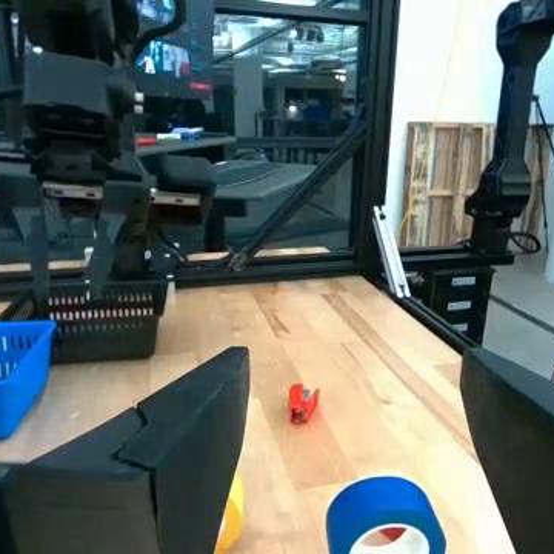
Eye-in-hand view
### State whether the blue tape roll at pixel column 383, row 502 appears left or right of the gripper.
Right

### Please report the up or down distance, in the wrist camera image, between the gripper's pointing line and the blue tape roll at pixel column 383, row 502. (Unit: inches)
Down by 5.7 inches

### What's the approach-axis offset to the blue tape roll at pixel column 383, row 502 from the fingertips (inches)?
~4.4 inches

